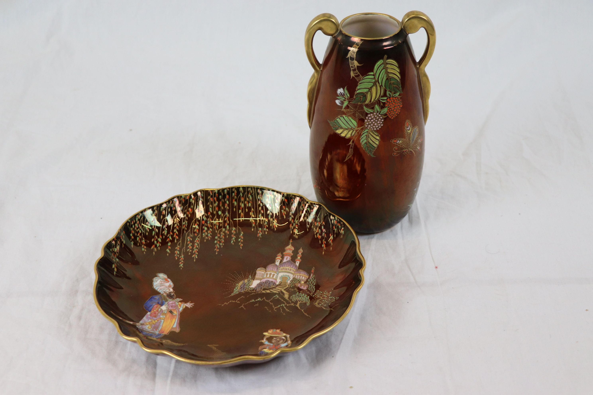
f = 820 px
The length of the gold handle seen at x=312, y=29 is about 4.2 in.
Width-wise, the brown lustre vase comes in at 4.4 in.
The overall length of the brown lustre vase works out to 8.2 in.
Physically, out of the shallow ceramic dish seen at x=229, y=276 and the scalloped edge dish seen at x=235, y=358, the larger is the shallow ceramic dish.
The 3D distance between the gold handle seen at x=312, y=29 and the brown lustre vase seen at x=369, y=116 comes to 3.8 in.
